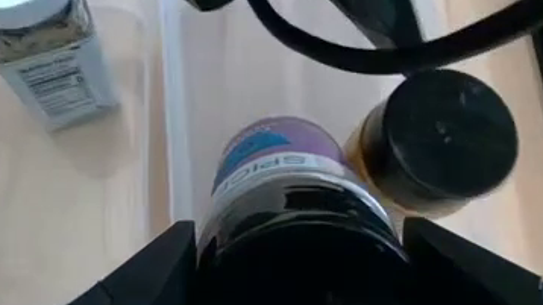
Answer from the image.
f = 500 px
Left of the end effector or right of it, where's the small jar at (431, 147)?
Right.
Up or down in my own frame, to aim at the purple label at (282, 134)?
Up.
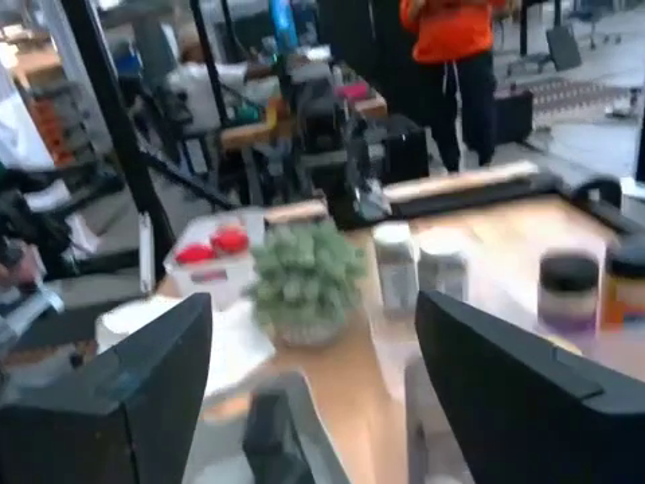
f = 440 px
Left of the end effector or right of it, where's the small jar at (569, 293)?
Right.
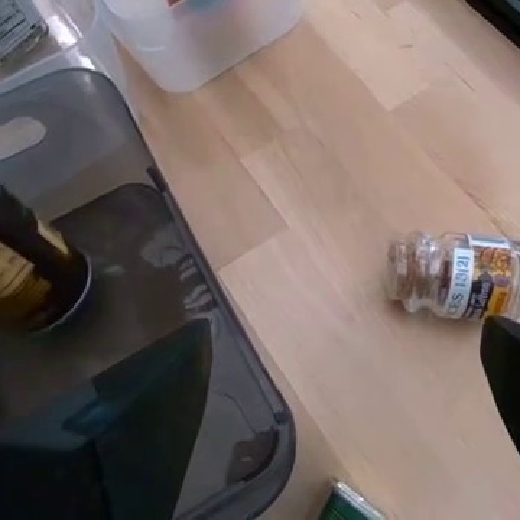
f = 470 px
Left of the end effector or right of it, where's the small jar at (458, 273)?
Right.
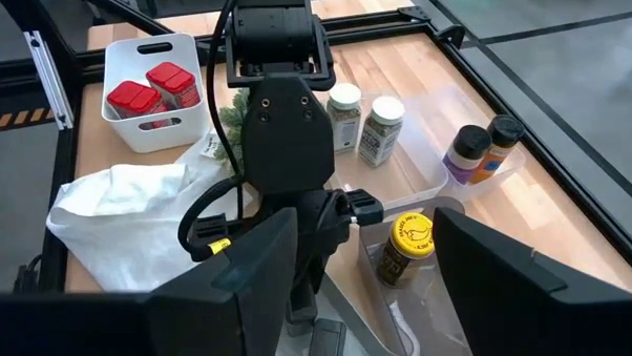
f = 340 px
Left of the end effector or right of it, where's the small jar at (381, 130)?
Right.
